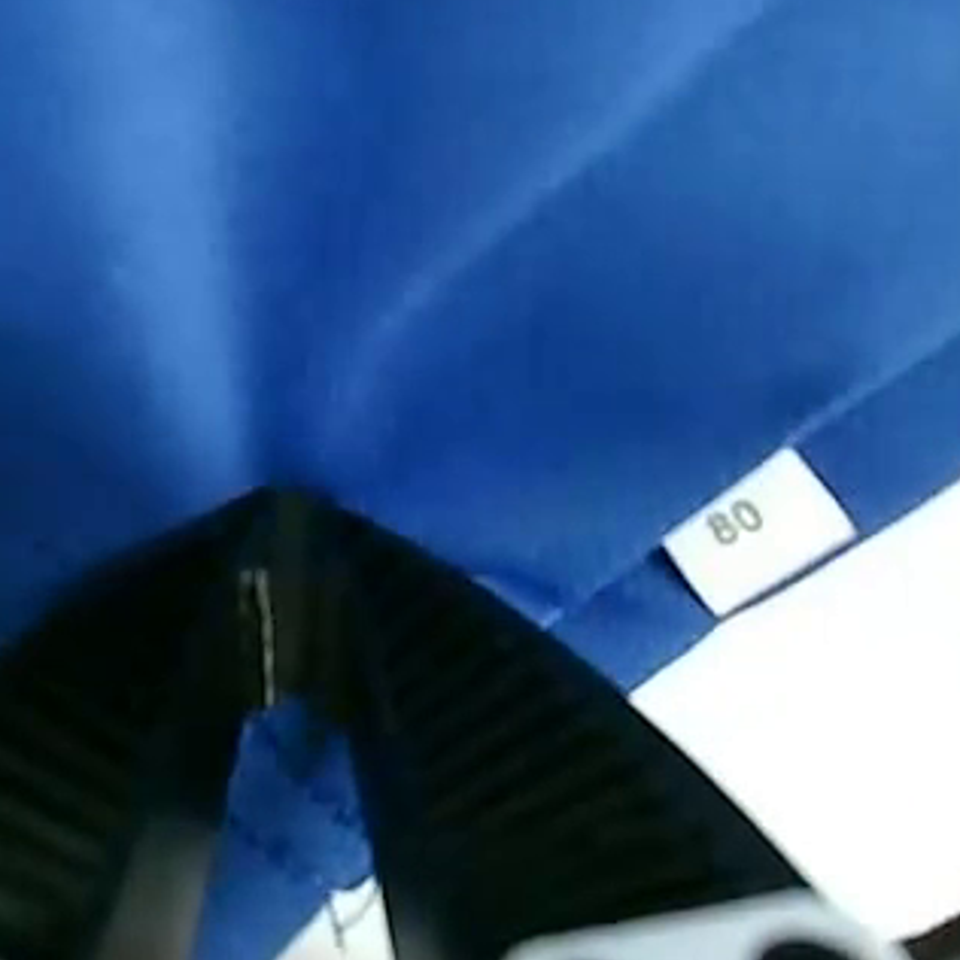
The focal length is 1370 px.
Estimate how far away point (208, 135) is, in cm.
10.9
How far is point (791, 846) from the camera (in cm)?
15.5
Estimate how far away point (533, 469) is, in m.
0.125
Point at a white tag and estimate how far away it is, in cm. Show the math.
Pixel: (751, 527)
Edge pixels: (691, 588), (825, 489)
Apparent span = sqrt((825 - 691)**2 + (588 - 489)**2) = 167 px
Real span ~ 1.6 cm
Depth = focal length * real span / apparent span = 1370 * 1.6 / 167 = 13.1 cm
